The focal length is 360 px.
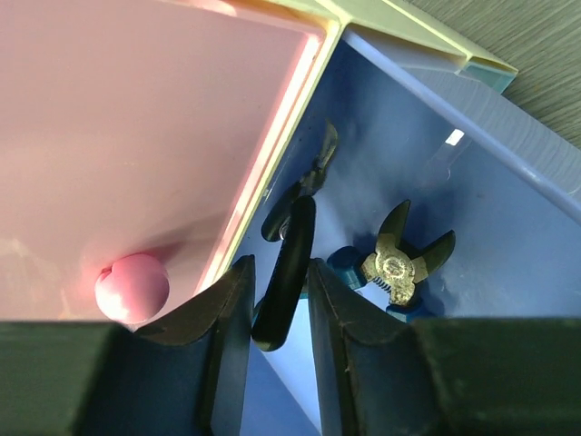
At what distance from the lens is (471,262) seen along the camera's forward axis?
0.464ft

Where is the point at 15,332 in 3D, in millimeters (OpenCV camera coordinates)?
(-26, 11, 34)

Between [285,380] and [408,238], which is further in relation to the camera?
[285,380]

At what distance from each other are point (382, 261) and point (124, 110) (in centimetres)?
11.8

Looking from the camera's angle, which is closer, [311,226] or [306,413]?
[311,226]

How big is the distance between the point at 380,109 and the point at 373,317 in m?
0.100

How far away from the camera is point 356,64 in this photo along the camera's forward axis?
0.503 ft

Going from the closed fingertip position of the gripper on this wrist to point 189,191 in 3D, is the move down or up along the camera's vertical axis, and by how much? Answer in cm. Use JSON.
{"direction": "up", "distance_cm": 2.6}

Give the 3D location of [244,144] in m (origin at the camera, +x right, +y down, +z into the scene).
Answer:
(-0.010, -0.020, 0.091)

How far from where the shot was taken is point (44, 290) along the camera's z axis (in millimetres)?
84

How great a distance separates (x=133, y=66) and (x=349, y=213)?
132 mm

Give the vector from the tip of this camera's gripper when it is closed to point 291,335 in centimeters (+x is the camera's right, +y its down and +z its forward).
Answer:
(0.6, 5.7, 8.5)

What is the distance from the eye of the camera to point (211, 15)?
0.199 ft

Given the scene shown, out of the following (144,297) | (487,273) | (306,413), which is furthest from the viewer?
(306,413)

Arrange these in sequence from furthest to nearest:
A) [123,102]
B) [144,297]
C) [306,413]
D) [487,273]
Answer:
[306,413] → [487,273] → [144,297] → [123,102]

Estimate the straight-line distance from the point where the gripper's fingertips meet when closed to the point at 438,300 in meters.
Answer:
0.071

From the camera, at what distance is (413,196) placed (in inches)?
5.95

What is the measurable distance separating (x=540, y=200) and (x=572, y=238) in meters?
0.016

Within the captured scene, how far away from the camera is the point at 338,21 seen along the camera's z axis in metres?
0.078

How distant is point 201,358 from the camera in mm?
59

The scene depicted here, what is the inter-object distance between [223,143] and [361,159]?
0.305 feet

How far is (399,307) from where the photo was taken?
151 mm

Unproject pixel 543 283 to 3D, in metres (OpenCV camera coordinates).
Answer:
(0.092, 0.022, 0.126)

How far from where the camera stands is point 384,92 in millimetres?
148

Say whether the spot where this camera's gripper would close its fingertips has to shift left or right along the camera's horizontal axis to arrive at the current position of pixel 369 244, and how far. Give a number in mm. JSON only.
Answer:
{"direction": "right", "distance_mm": 43}

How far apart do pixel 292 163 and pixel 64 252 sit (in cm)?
13.3

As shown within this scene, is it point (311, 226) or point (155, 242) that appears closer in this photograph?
point (155, 242)
